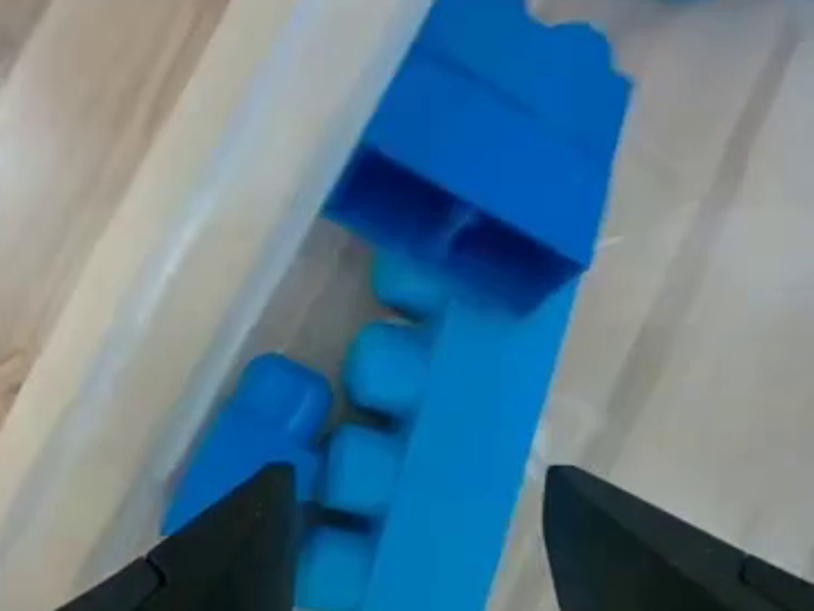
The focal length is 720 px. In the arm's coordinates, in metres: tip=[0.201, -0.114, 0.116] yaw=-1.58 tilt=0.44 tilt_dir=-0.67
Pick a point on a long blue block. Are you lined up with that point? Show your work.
Long blue block: pixel (459, 468)
Spot straight below the gripper: (308, 442)
Gap right in the picture ≈ 0.041 m
Gap up in the picture ≈ -0.008 m
Picture right, in the arm's axes = (cos(yaw), sin(yaw)) = (cos(-1.58), sin(-1.58)) = (-0.009, -1.000)
Picture up, in the arm's axes = (-sin(yaw), cos(yaw)) = (1.000, -0.009)
Move = gap right · picture right + gap up · picture up = 0.041 · (-0.009, -1.000) + (-0.008) · (1.000, -0.009) = (-0.008, -0.041) m
Goal = tip + move = (0.201, -0.114) + (-0.008, -0.041) = (0.193, -0.155) m
Distance to move = √((-0.008)² + (-0.041)²) = 0.042 m
Lined up (within 0.02 m)? 0.042 ≥ 0.02, so no
